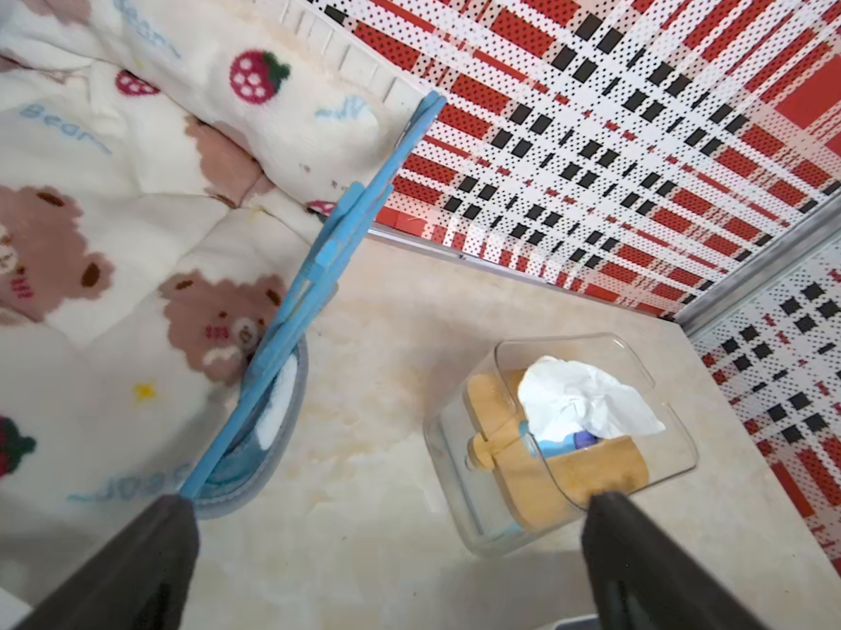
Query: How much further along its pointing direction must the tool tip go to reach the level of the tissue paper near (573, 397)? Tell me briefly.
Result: 9.2 inches forward.
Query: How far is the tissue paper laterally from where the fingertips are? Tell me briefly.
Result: 6.0 inches to the right or so.
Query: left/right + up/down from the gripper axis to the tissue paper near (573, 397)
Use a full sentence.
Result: The gripper should go 6.0 inches to the right and 7.3 inches down.
